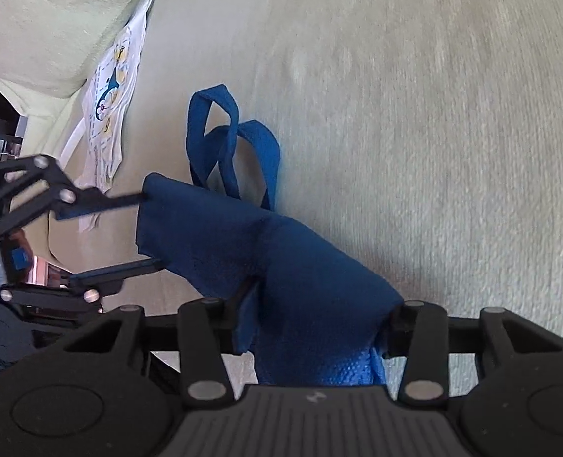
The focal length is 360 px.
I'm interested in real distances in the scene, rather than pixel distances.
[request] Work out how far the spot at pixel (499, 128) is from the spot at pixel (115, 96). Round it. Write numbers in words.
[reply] Twenty-two inches.
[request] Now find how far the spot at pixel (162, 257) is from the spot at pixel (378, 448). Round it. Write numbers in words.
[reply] Eight inches.
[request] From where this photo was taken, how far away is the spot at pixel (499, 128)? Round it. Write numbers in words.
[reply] Five inches.
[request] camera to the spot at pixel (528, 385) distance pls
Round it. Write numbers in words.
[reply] Two inches.
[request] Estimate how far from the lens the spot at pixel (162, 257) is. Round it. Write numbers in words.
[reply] Nine inches.
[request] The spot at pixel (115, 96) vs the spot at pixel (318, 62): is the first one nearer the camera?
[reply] Nope.
